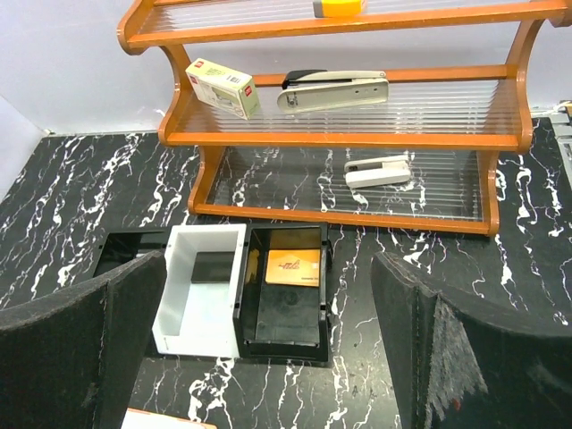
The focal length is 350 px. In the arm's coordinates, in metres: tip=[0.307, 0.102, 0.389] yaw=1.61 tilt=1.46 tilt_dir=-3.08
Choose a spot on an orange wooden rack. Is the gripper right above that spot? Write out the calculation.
Orange wooden rack: pixel (167, 24)
Going straight down, the gripper lands at: (341, 383)
Gap right in the image ≈ -0.158 m
Gap up in the image ≈ 0.386 m
Image right, in the arm's axes = (cos(yaw), sin(yaw)) = (cos(1.61), sin(1.61)) = (-0.039, 0.999)
Image up, in the arm's axes = (-sin(yaw), cos(yaw)) = (-0.999, -0.039)
Move = gap right × image right + gap up × image up = -0.158 × (-0.039, 0.999) + 0.386 × (-0.999, -0.039) = (-0.379, -0.173) m
Goal = tip + move = (0.307, 0.102) + (-0.379, -0.173) = (-0.072, -0.071) m
Distance to move = √((-0.379)² + (-0.173)²) = 0.417 m
Lined up (within 0.02 m)? 0.417 ≥ 0.02, so no
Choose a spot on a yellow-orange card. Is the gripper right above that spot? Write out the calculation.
Yellow-orange card: pixel (290, 267)
Going straight down, the gripper lands at: (341, 383)
Gap right in the image ≈ -0.061 m
Gap up in the image ≈ 0.166 m
Image right, in the arm's axes = (cos(yaw), sin(yaw)) = (cos(1.61), sin(1.61)) = (-0.039, 0.999)
Image up, in the arm's axes = (-sin(yaw), cos(yaw)) = (-0.999, -0.039)
Move = gap right × image right + gap up × image up = -0.061 × (-0.039, 0.999) + 0.166 × (-0.999, -0.039) = (-0.163, -0.067) m
Goal = tip + move = (0.307, 0.102) + (-0.163, -0.067) = (0.144, 0.035) m
Distance to move = √((-0.163)² + (-0.067)²) = 0.176 m
Lined up (within 0.02 m)? 0.176 ≥ 0.02, so no
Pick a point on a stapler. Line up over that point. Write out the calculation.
Stapler: pixel (308, 89)
Going straight down, the gripper lands at: (341, 383)
Gap right in the image ≈ 0.006 m, ignoring height (the point only appears left of the landing spot because of the viewpoint)
Gap up in the image ≈ 0.345 m
Image right, in the arm's axes = (cos(yaw), sin(yaw)) = (cos(1.61), sin(1.61)) = (-0.039, 0.999)
Image up, in the arm's axes = (-sin(yaw), cos(yaw)) = (-0.999, -0.039)
Move = gap right × image right + gap up × image up = 0.006 × (-0.039, 0.999) + 0.345 × (-0.999, -0.039) = (-0.345, -0.007) m
Goal = tip + move = (0.307, 0.102) + (-0.345, -0.007) = (-0.038, 0.095) m
Distance to move = √((-0.345)² + (-0.007)²) = 0.345 m
Lined up already (within 0.02 m)? 0.345 ≥ 0.02, so no
